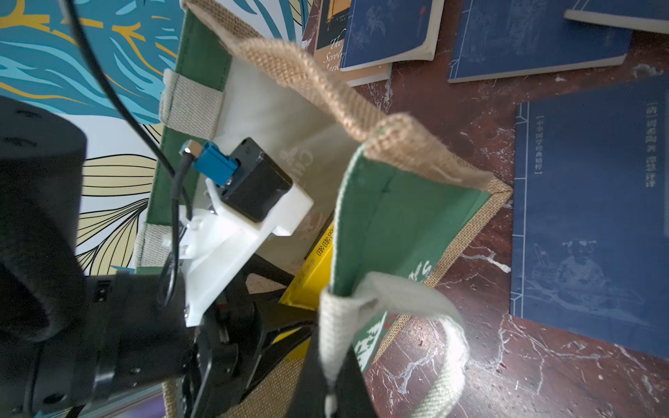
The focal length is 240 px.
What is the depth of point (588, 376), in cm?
19.0
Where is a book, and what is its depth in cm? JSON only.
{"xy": [591, 193], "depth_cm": 18.8}
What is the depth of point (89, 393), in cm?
10.5
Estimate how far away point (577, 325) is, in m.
0.187
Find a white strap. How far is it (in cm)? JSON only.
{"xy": [191, 103], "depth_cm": 17.6}
